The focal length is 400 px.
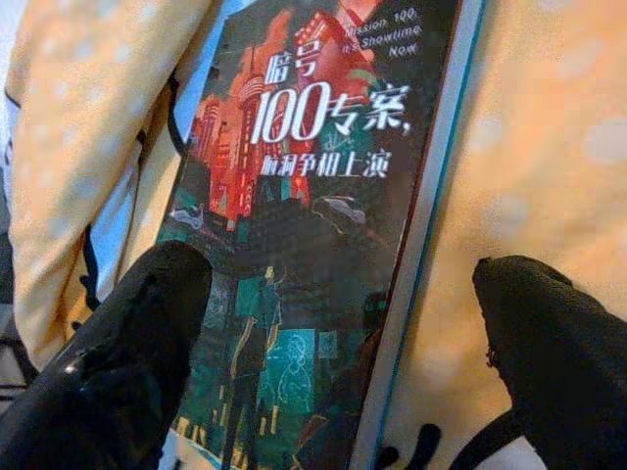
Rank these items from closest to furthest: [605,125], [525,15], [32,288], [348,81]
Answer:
[605,125] < [525,15] < [348,81] < [32,288]

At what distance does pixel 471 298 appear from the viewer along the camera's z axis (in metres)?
0.105

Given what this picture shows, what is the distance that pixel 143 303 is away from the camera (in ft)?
0.228

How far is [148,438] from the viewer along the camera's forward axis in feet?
0.220

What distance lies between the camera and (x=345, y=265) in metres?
0.121

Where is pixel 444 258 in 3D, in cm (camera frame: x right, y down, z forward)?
(3.6, 0.7, 11.0)

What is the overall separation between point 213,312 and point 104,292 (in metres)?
0.095

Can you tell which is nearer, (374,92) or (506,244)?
(506,244)

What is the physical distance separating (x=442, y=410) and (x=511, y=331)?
3.4cm

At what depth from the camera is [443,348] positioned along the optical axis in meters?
0.106

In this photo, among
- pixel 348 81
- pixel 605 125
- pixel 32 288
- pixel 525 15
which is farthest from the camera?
pixel 32 288

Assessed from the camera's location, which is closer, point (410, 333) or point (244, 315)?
point (410, 333)

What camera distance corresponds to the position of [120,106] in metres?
0.203

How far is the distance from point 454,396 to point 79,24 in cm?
25.0

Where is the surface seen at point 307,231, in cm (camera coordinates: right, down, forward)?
(-0.3, 0.0, 13.5)

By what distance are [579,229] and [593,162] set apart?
16mm

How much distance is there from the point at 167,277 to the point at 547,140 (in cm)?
9.7

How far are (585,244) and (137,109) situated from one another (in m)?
0.203

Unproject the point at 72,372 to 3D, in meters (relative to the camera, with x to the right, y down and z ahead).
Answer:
(-0.033, 0.019, 0.055)

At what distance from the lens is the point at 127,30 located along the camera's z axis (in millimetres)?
204

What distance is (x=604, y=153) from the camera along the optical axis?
9.2 cm

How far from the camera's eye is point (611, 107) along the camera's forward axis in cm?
9.4

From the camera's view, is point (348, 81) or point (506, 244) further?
point (348, 81)
